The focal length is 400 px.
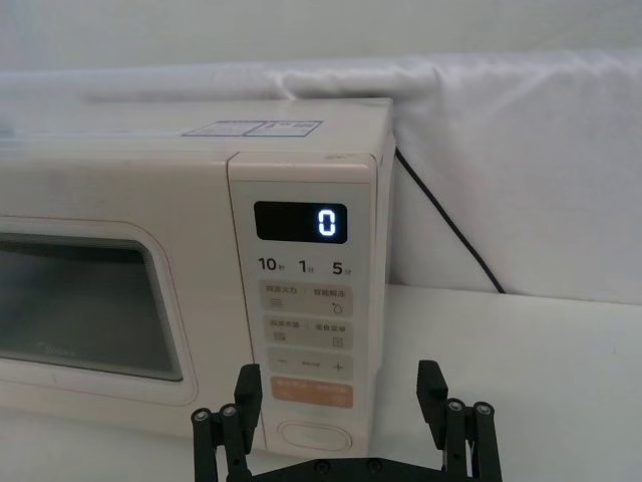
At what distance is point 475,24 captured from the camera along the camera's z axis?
0.50m

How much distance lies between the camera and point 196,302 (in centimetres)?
26.4

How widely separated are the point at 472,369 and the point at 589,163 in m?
0.26

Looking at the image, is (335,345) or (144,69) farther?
(144,69)

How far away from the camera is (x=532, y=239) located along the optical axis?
491 millimetres

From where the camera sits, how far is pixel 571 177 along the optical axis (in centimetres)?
44.7

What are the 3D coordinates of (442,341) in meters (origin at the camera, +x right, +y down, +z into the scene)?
(0.141, 0.113, 0.455)

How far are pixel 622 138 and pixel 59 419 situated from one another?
0.64m

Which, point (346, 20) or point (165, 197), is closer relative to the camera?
point (165, 197)

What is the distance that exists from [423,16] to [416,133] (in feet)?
0.55

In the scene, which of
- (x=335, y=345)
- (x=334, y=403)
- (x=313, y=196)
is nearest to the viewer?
(x=313, y=196)

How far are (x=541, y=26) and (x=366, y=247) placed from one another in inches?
17.82

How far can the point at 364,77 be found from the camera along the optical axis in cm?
44.6

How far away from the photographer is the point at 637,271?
479 mm

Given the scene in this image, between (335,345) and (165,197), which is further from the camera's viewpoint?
(335,345)

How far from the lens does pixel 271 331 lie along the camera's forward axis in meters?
0.26

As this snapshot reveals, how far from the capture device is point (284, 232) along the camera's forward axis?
22.5 cm

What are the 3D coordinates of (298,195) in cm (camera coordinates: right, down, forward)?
(-1.2, -2.6, 21.3)

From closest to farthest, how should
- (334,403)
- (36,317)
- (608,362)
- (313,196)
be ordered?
(313,196)
(334,403)
(36,317)
(608,362)

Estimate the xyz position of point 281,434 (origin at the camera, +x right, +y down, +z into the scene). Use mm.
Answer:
(-30, 148, 305)

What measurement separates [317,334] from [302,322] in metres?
0.01

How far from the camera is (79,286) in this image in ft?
0.94

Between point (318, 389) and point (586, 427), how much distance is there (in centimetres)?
25.8
